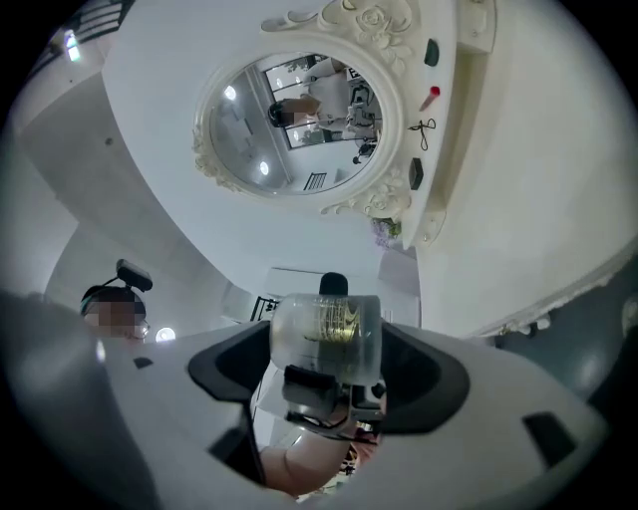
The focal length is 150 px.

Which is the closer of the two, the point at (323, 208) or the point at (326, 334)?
The point at (326, 334)
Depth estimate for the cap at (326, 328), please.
9 centimeters
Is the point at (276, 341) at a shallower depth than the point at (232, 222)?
Yes
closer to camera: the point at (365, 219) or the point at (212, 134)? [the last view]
The point at (212, 134)
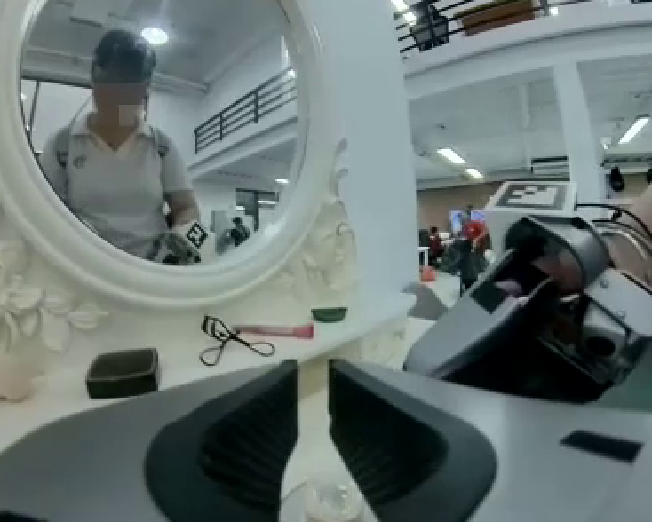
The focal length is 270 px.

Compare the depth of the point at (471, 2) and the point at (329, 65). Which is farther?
The point at (471, 2)
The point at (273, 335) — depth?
34 centimeters
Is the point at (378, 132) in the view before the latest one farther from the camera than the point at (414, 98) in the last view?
No
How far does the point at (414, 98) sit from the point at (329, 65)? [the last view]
255 centimeters
